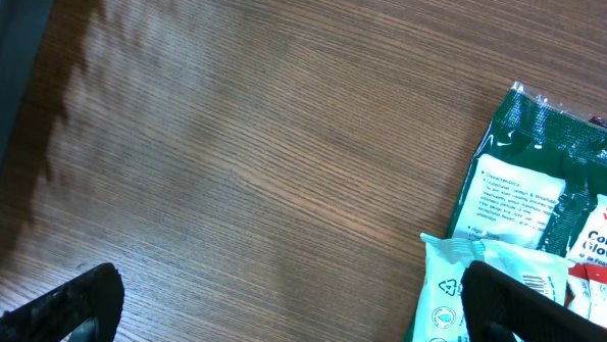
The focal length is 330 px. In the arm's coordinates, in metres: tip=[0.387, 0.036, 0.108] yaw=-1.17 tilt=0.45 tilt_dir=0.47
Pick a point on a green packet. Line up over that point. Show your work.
Green packet: at (540, 194)
Where the gripper would land: (300, 216)
Gap right in the picture ≈ 0.146 m
Gap up in the picture ≈ 0.017 m
Picture right, in the arm's axes = (cos(yaw), sin(yaw)) = (cos(-1.17), sin(-1.17)) = (0.390, -0.921)
Picture up, in the arm's axes = (-sin(yaw), cos(yaw)) = (0.921, 0.390)
Move = gap right * picture right + gap up * picture up = 0.146 * (0.390, -0.921) + 0.017 * (0.921, 0.390) = (0.073, -0.128) m
Target = tip + move = (0.387, 0.036) + (0.073, -0.128) = (0.460, -0.092) m
Distance to move = sqrt(0.073^2 + (-0.128)^2) = 0.147 m
Lined up to begin with (within 0.02 m)? 0.147 >= 0.02, so no
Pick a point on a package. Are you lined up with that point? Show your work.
Package: at (537, 267)
Where the gripper would land: (300, 216)
Gap right in the picture ≈ 0.135 m
Gap up in the picture ≈ -0.023 m
Picture right, in the arm's axes = (cos(yaw), sin(yaw)) = (cos(-1.17), sin(-1.17)) = (0.390, -0.921)
Picture up, in the arm's axes = (-sin(yaw), cos(yaw)) = (0.921, 0.390)
Move = gap right * picture right + gap up * picture up = 0.135 * (0.390, -0.921) + (-0.023) * (0.921, 0.390) = (0.031, -0.133) m
Target = tip + move = (0.387, 0.036) + (0.031, -0.133) = (0.418, -0.097) m
Distance to move = sqrt(0.031^2 + (-0.133)^2) = 0.137 m
Lined up (within 0.02 m)? 0.137 >= 0.02, so no
